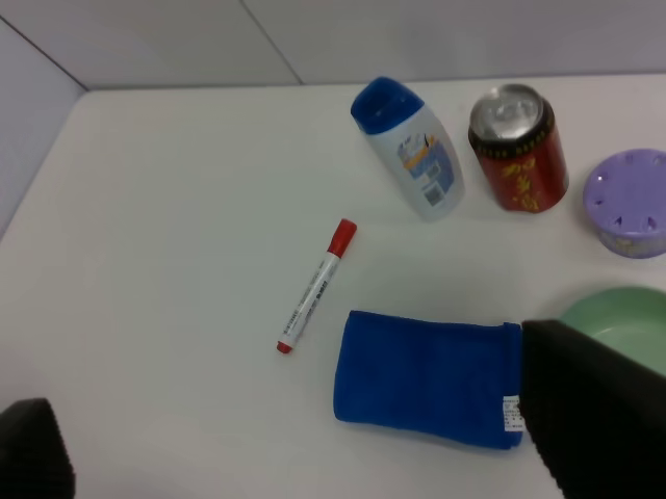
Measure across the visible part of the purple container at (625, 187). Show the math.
Real size ≈ 9.3 cm
Edges: (624, 152), (624, 256)
Apparent size = 256 - 152 = 104 px
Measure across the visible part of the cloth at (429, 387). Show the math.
Real size ≈ 10.0 cm
Edges: (426, 433), (435, 323)
Apparent size = sqrt((435 - 426)^2 + (433 - 323)^2) = 110 px
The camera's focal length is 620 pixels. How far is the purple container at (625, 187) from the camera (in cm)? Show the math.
Distance = focal length * real size / apparent size = 620 * 9.3 / 104 = 55.4 cm
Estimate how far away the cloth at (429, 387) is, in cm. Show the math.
Distance = focal length * real size / apparent size = 620 * 10.0 / 110 = 56.4 cm
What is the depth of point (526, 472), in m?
0.493
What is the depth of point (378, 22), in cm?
68.5
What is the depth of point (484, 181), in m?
0.665
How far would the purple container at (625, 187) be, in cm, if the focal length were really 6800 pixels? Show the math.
Distance = focal length * real size / apparent size = 6800 * 9.3 / 104 = 608.1 cm
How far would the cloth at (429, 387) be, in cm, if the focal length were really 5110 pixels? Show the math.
Distance = focal length * real size / apparent size = 5110 * 10.0 / 110 = 464.5 cm
